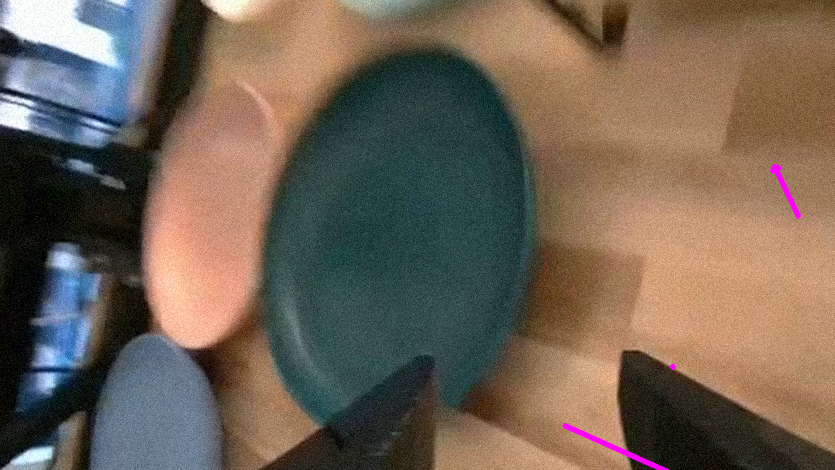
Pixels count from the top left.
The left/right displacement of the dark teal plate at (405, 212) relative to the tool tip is 50 millimeters left.
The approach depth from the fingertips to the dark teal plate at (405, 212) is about 204 millimeters.
